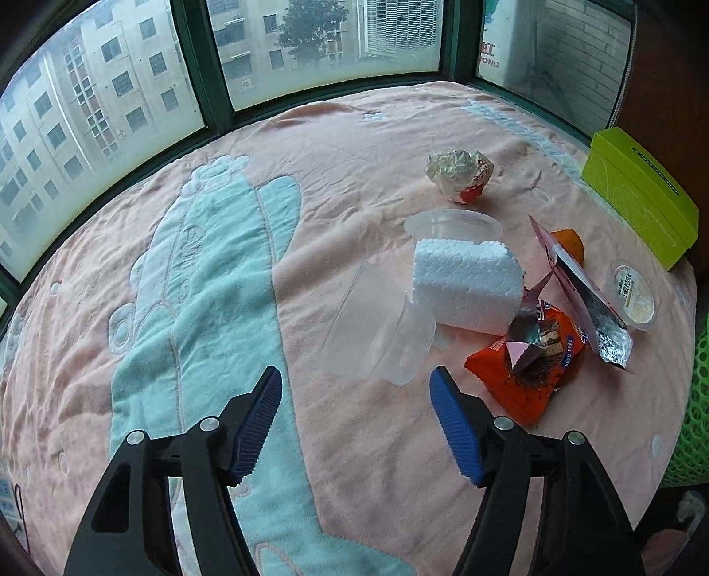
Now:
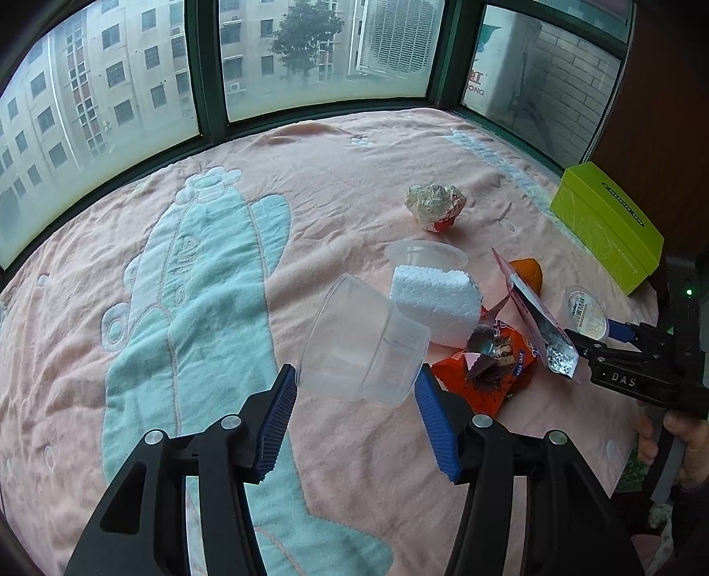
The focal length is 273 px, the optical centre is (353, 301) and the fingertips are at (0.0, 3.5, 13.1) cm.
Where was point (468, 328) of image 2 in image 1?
[508, 311]
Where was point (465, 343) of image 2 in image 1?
[506, 329]
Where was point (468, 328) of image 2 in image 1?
[509, 312]
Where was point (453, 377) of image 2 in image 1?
[491, 371]
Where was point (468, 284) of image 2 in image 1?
[506, 256]
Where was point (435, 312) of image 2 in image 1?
[469, 294]
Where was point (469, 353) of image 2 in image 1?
[512, 342]
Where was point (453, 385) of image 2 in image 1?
[490, 381]
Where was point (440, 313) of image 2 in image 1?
[475, 294]
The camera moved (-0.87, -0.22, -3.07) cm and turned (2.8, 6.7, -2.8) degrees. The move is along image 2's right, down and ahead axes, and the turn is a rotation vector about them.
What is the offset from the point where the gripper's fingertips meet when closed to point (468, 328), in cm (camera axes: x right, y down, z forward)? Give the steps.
Match in image 1: (508, 311)
Lens distortion: too large to triangulate
Depth ≈ 16.8 cm
Right of the camera ≈ 7.5 cm
Down from the camera ≈ 1.8 cm
From the fingertips = (right, down, depth) − fingertips = (7.5, 1.8, 16.8) − (0.0, 3.5, 13.1) = (7.5, -1.7, 3.7) cm
Would closing now pinch that exact spot? no
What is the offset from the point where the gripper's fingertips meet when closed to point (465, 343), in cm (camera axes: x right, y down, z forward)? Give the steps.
Match in image 1: (506, 329)
Lens distortion: too large to triangulate
Depth ≈ 17.8 cm
Right of the camera ≈ 7.8 cm
Down from the camera ≈ 2.9 cm
From the fingertips = (right, down, depth) − fingertips = (7.8, 2.9, 17.8) − (0.0, 3.5, 13.1) = (7.8, -0.6, 4.7) cm
Would closing now pinch that exact spot? no
